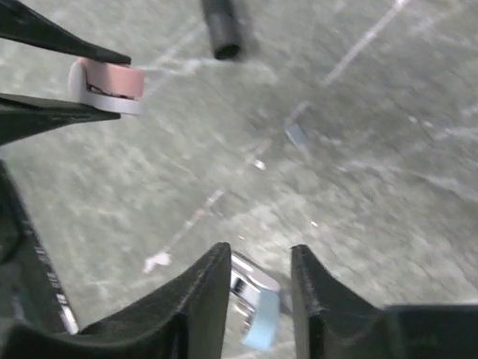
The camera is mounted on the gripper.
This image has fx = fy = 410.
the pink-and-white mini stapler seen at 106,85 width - 3 centimetres
